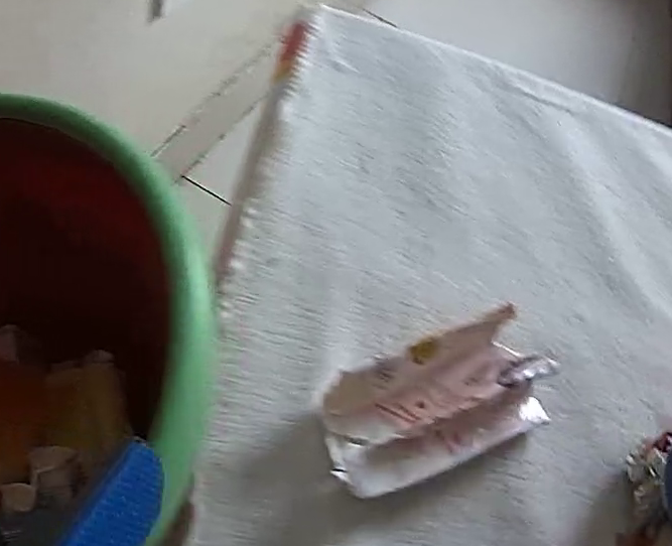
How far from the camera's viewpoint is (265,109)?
1.122ft

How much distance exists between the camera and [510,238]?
1.089ft

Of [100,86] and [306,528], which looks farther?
[100,86]

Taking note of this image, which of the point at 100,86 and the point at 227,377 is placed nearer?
the point at 227,377

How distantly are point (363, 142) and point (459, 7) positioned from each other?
1.15 m

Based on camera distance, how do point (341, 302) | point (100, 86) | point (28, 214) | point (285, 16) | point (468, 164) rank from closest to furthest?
1. point (341, 302)
2. point (28, 214)
3. point (468, 164)
4. point (100, 86)
5. point (285, 16)

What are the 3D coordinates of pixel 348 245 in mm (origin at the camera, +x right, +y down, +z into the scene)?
(6, -13, 301)

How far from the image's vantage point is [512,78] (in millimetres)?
419

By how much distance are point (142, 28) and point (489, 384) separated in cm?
51.3

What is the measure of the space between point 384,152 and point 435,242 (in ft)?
0.21

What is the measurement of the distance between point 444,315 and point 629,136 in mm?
246

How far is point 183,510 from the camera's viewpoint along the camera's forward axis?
8.36 inches

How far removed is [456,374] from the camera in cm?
24.0

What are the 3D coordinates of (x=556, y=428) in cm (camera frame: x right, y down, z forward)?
(10.3, 7.5, 27.5)

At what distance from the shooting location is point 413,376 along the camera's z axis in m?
0.24

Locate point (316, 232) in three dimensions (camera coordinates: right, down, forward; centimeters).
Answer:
(-0.9, -2.0, 30.0)

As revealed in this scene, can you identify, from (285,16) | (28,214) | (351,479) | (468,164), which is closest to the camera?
(351,479)

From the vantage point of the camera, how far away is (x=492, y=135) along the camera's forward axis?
0.38 meters

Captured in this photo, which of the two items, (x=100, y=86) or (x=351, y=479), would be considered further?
(x=100, y=86)

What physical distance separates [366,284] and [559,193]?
154 mm

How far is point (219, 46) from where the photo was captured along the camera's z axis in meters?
0.76

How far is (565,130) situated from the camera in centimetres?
40.2

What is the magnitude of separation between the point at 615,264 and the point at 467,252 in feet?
0.33
